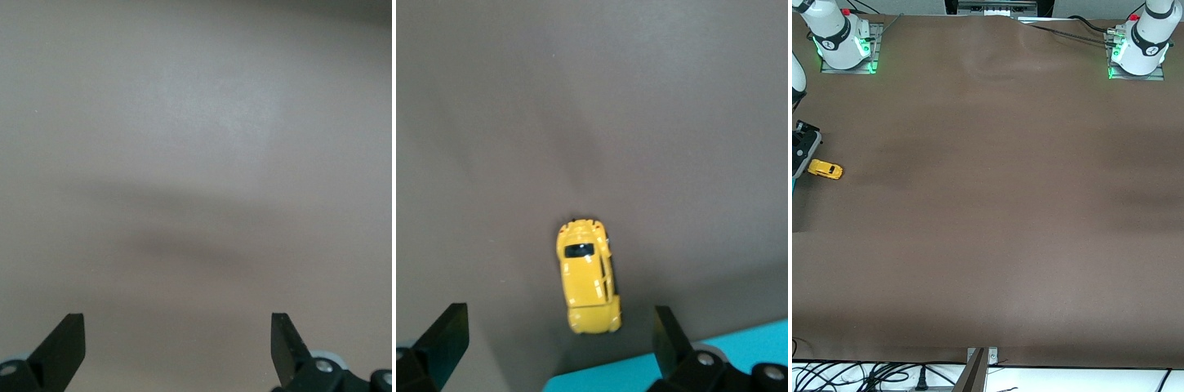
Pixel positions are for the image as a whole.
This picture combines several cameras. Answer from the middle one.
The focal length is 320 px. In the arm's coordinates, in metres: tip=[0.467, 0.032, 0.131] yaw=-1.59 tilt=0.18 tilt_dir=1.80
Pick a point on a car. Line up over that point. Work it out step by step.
Car: at (587, 287)
Going straight down, the gripper lands at: (591, 250)
Gap right in the image ~ -0.003 m
Gap up in the image ~ -0.030 m
Image right, in the arm's axes = (cos(yaw), sin(yaw)) = (cos(-1.59), sin(-1.59)) = (-0.019, -1.000)
Image up, in the arm's axes = (-sin(yaw), cos(yaw)) = (1.000, -0.019)
Move = gap right * image right + gap up * image up = -0.003 * (-0.019, -1.000) + (-0.030) * (1.000, -0.019) = (-0.030, 0.004) m
New position = tip + move = (0.467, 0.032) + (-0.030, 0.004) = (0.437, 0.036) m
Distance to move = sqrt((-0.030)**2 + 0.004**2) = 0.030 m
Lined up before moving (within 0.02 m)? 0.030 >= 0.02, so no
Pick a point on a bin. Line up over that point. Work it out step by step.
Bin: at (746, 350)
Going straight down, the gripper lands at: (591, 250)
Gap right in the image ~ 0.122 m
Gap up in the image ~ -0.074 m
Image right, in the arm's axes = (cos(yaw), sin(yaw)) = (cos(-1.59), sin(-1.59)) = (-0.019, -1.000)
Image up, in the arm's axes = (-sin(yaw), cos(yaw)) = (1.000, -0.019)
Move = gap right * image right + gap up * image up = 0.122 * (-0.019, -1.000) + (-0.074) * (1.000, -0.019) = (-0.076, -0.121) m
New position = tip + move = (0.467, 0.032) + (-0.076, -0.121) = (0.391, -0.089) m
Distance to move = sqrt((-0.076)**2 + (-0.121)**2) = 0.143 m
Lined up before moving (within 0.02 m)? 0.143 >= 0.02, so no
